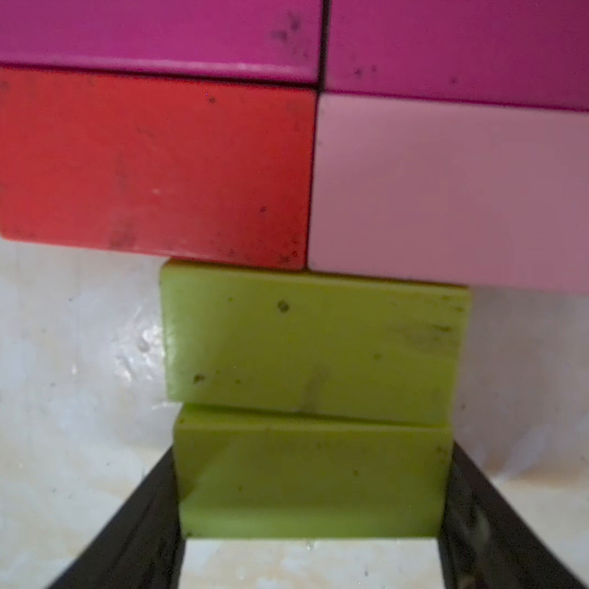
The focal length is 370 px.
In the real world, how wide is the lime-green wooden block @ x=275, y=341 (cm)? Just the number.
2.8
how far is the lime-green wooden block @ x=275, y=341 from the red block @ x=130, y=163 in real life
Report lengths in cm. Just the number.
4.1
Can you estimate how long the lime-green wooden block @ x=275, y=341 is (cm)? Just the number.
5.8
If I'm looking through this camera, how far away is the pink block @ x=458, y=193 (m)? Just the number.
0.063
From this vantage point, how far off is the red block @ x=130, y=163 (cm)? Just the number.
6.6
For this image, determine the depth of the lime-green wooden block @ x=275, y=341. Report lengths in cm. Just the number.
7.3
